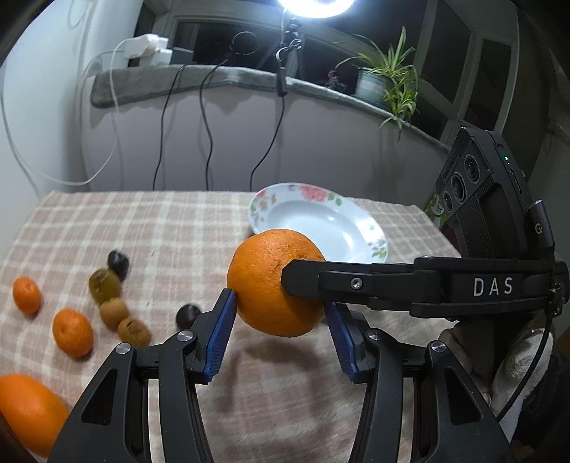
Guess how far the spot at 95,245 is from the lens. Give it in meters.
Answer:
0.183 meters.
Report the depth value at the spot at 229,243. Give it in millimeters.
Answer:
244 millimeters.
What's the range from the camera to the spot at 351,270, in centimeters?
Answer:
8.9 centimeters.
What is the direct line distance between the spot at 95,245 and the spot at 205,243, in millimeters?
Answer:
138 millimeters.
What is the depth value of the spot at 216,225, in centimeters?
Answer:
26.2 centimeters.
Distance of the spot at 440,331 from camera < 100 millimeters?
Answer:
No.
